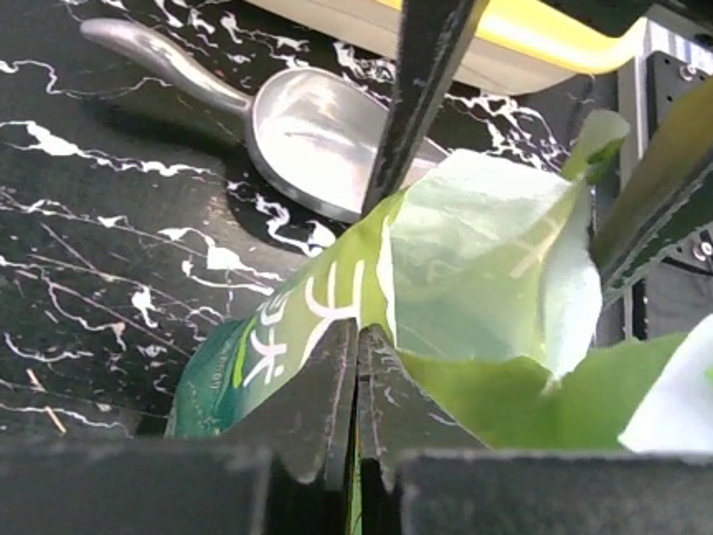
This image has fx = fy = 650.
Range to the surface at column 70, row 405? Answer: About 30.7 cm.
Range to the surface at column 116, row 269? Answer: About 33.5 cm.
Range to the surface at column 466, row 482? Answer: About 3.3 cm.
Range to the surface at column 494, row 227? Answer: About 15.6 cm.
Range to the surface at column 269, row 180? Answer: About 36.3 cm.
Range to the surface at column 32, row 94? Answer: About 34.8 cm.
